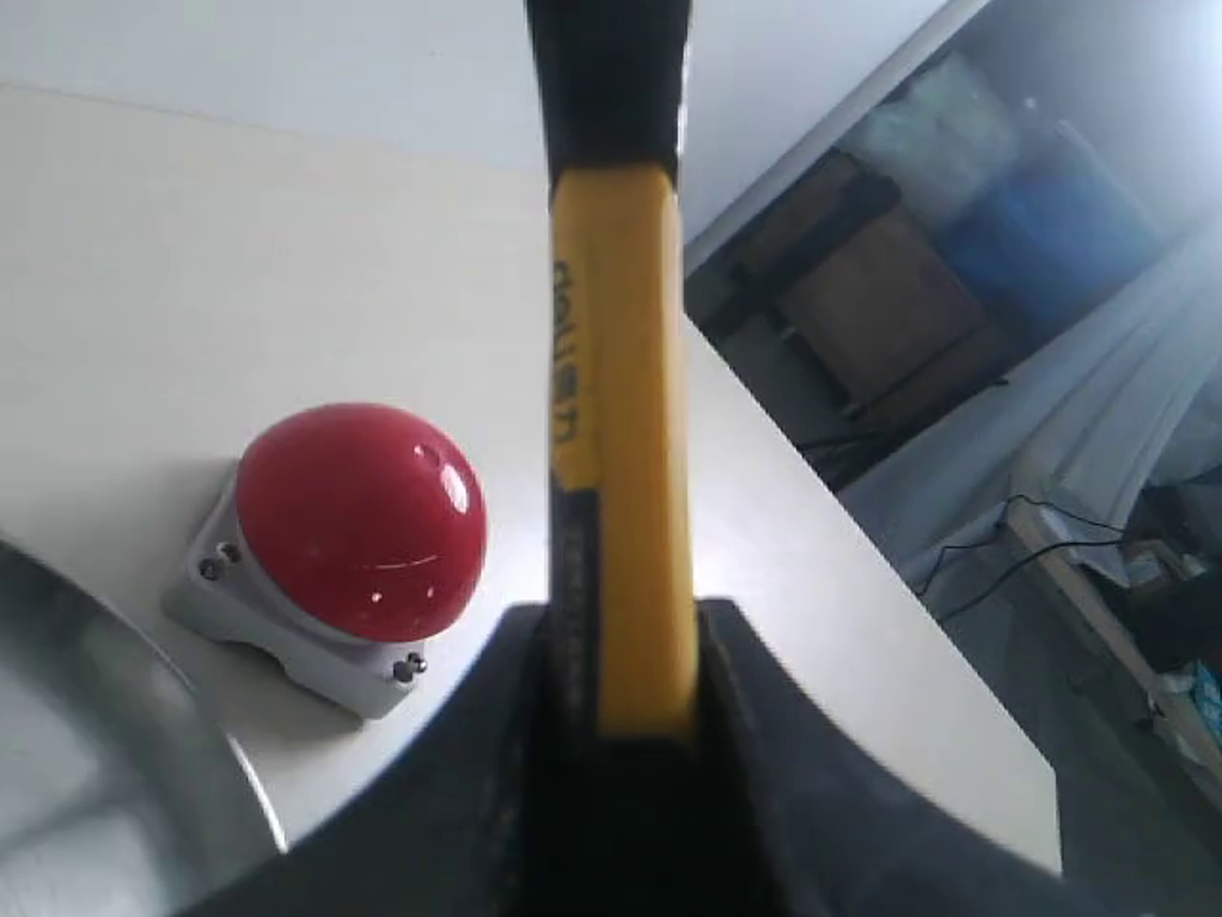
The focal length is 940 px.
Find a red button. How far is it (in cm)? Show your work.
Position in the image: (359, 522)
Endpoints: (279, 661), (420, 416)
Span in pixels = sqrt((420 - 279)**2 + (661 - 416)**2) = 283 px
Actual span ~ 8.9 cm
Distance from the camera = focal length * actual span / span in pixels = 940 * 8.9 / 283 = 29.6 cm
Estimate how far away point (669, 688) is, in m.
0.08
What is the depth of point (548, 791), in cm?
7.4
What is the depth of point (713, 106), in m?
1.10
